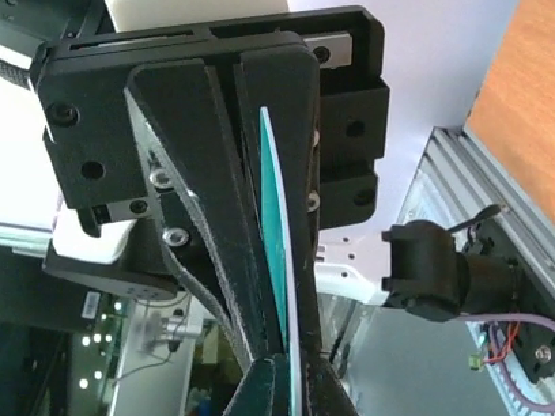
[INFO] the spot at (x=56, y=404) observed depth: 180 inches
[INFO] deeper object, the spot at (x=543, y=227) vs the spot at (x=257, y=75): The spot at (x=543, y=227)
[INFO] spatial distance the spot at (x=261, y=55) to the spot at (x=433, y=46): 26 inches
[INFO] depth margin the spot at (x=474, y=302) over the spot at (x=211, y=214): 16 inches
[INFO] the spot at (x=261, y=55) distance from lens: 5 inches
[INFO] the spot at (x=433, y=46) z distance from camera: 29 inches
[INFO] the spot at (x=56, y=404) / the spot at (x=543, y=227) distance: 191 inches
